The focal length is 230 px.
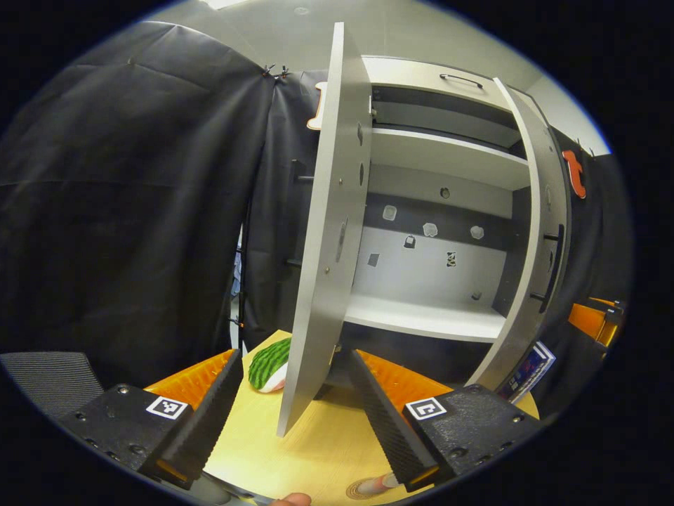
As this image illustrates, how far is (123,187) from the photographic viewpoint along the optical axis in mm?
319

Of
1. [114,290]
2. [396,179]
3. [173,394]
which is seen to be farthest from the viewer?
[396,179]

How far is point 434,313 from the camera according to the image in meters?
0.513

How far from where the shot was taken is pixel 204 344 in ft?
2.174

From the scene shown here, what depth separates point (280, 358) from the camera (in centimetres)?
56.6

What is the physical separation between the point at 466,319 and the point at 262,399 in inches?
24.32

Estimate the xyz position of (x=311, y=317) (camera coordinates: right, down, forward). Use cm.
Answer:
(-2.2, 6.7, 19.8)

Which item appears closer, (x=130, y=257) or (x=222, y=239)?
(x=130, y=257)

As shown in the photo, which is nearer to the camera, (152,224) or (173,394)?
(173,394)

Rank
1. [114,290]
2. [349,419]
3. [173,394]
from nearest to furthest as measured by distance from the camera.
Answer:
[173,394], [114,290], [349,419]

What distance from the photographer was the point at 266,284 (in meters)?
0.838

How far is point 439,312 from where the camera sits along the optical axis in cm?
52.6

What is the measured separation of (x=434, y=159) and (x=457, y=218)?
21.8 centimetres

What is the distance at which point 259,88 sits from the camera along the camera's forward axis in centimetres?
62.3

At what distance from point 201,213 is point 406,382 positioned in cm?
66.9

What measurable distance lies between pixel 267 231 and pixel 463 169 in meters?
0.690

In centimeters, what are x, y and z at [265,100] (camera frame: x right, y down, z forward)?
(-24.7, -69.0, 66.5)

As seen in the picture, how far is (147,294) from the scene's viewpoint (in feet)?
1.382

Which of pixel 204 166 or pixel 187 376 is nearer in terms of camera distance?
pixel 187 376

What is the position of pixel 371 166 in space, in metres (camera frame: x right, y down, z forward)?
(0.115, -0.304, 0.651)

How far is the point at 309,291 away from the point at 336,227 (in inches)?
3.03

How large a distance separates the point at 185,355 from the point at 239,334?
0.345 m

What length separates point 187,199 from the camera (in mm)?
501
